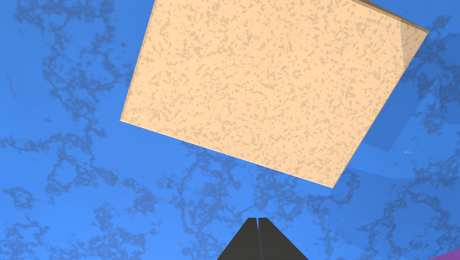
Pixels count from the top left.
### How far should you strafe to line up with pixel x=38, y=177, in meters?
0.128 m to the left

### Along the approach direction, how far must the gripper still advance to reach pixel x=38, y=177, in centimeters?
9.4 cm

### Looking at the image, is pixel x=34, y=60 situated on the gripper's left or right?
Left

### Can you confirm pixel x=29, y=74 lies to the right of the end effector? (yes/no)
No

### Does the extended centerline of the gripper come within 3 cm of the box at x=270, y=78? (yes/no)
No

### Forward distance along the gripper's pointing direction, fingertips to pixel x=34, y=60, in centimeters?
9.2 cm

